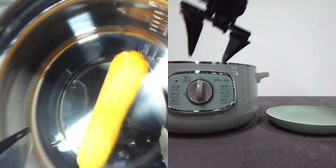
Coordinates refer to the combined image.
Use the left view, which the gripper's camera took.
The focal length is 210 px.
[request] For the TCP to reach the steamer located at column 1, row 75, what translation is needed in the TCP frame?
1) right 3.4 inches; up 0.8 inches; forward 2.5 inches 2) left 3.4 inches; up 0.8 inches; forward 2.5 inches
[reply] 2
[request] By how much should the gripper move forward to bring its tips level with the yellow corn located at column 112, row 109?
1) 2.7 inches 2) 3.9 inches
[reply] 1
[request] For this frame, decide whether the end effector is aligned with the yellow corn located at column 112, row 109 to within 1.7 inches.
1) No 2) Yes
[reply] 2
